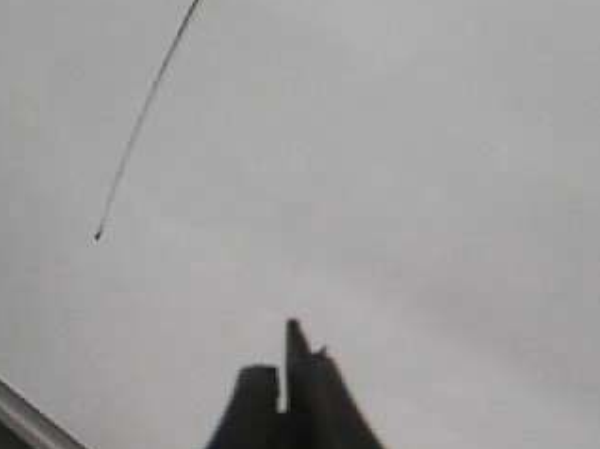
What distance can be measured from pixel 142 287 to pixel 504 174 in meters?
0.169

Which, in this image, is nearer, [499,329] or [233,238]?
[499,329]

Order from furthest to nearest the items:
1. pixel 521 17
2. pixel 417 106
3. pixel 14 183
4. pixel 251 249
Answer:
pixel 14 183
pixel 251 249
pixel 417 106
pixel 521 17

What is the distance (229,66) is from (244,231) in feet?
0.217

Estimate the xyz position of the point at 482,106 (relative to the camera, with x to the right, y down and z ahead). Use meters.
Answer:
(0.062, -0.041, 0.319)

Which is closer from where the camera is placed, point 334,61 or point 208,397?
point 334,61

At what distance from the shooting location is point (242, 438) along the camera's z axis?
9.3 cm

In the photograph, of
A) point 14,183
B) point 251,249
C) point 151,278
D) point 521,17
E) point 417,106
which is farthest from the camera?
point 14,183

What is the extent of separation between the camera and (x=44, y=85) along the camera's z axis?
1.356 ft

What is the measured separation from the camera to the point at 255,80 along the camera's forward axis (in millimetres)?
362

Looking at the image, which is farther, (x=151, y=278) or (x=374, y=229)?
(x=151, y=278)

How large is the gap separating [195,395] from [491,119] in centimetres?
17.5

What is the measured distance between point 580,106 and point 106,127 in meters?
0.201

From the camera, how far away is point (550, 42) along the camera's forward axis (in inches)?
11.97

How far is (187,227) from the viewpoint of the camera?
1.273 feet

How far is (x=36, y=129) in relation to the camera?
1.376ft

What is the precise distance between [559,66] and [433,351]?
111 millimetres

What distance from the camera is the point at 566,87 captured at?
304mm

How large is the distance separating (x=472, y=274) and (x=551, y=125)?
59 mm

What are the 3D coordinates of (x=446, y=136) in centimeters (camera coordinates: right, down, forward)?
(5.1, -3.1, 32.7)

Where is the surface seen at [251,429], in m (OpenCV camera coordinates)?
(-0.005, 0.021, 0.095)

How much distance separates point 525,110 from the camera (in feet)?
1.022

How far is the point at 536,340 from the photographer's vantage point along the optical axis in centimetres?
32.1
